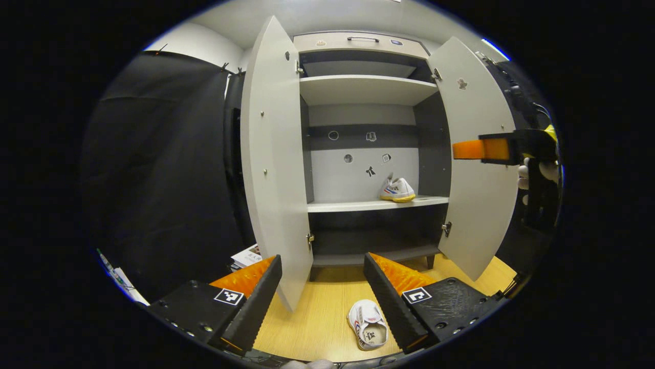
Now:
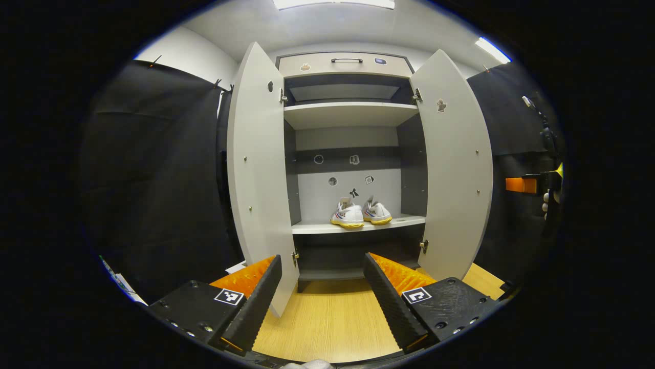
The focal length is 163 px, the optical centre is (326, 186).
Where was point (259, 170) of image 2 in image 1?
[276, 133]
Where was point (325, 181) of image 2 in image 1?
[340, 158]
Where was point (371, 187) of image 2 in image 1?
[388, 165]
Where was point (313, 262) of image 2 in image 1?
[328, 246]
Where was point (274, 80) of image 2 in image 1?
[290, 51]
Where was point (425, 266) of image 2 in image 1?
[445, 252]
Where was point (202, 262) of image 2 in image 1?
[207, 249]
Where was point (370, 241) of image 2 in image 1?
[388, 223]
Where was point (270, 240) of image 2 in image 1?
[284, 219]
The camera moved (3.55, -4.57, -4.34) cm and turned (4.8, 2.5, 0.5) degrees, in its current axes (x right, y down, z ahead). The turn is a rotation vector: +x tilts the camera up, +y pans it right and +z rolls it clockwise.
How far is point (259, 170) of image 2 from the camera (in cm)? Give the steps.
In image 1: (276, 133)
Lens distortion: too large to triangulate
Depth: about 30.7 cm
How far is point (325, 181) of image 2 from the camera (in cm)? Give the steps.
In image 1: (340, 158)
Lens distortion: small
With the camera's turn undone = (340, 158) rotated by (-4.8, -2.5, -0.5) degrees = (333, 172)
Disparity in y = 172 - 181 = -9 px, too small to triangulate
Depth: about 74.8 cm
